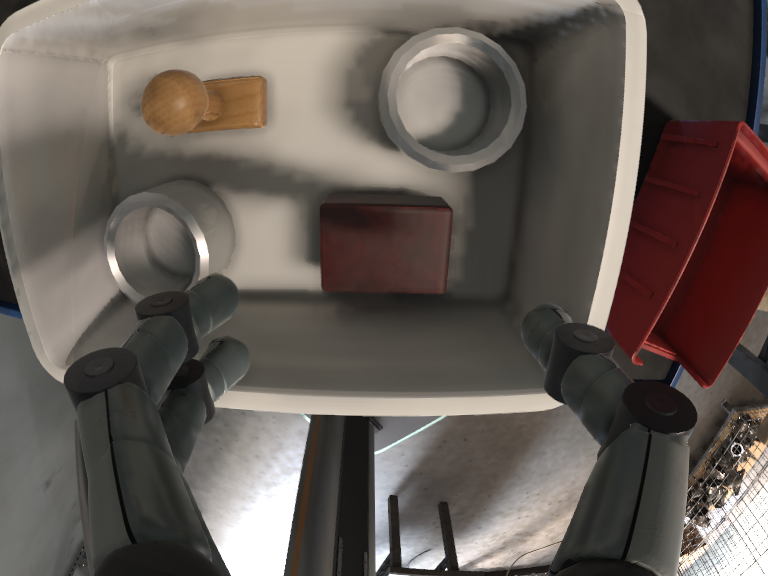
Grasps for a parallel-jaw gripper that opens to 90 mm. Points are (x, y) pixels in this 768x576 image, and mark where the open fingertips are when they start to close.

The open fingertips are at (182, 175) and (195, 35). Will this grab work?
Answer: Yes

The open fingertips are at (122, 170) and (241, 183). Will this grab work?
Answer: No

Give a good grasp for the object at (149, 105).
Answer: [[181, 156], [199, 53]]

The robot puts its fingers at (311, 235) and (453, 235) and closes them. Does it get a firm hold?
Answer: Yes

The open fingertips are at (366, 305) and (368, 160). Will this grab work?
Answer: No

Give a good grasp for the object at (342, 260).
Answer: [[309, 228], [455, 243]]

